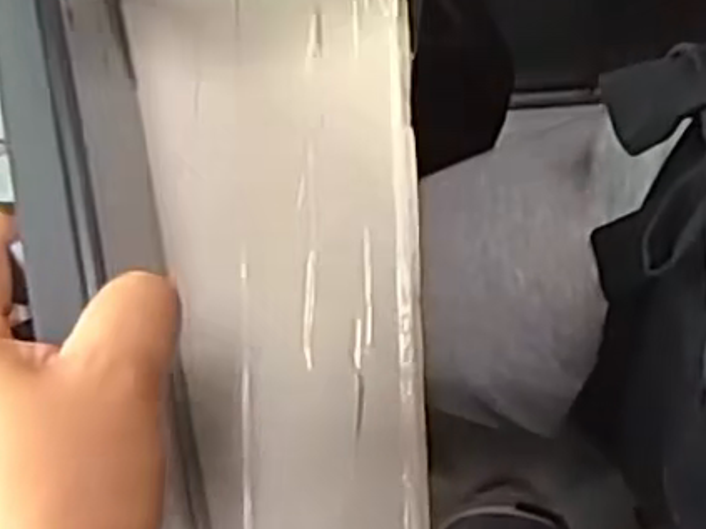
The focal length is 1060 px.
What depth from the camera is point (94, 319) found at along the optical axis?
287mm

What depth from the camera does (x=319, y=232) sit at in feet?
1.461

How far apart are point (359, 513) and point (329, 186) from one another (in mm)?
135

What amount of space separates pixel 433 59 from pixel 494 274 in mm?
185

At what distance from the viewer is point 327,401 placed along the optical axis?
1.402ft

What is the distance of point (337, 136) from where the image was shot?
1.474ft

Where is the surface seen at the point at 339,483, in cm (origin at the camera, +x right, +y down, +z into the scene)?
(-0.5, 8.6, 41.8)

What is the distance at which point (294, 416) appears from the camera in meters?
0.425

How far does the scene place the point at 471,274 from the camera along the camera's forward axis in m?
0.563

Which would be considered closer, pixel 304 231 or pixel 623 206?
pixel 304 231

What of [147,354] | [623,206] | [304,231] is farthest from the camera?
[623,206]

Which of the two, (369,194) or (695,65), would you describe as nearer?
(695,65)

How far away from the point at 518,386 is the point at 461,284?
6.7 cm

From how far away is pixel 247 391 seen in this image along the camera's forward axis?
426 mm

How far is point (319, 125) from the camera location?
0.449m

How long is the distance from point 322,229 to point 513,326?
16.3 centimetres

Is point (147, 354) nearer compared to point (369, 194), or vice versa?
point (147, 354)

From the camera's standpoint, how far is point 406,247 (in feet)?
1.441

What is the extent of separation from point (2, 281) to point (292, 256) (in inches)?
6.21

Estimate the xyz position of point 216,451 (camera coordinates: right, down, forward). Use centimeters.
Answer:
(-5.2, 7.3, 41.9)

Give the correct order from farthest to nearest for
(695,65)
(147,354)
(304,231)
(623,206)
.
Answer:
(623,206) > (304,231) > (695,65) > (147,354)

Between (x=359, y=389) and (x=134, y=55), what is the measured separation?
0.168 metres

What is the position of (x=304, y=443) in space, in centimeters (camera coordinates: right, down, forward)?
(-1.8, 7.1, 42.2)
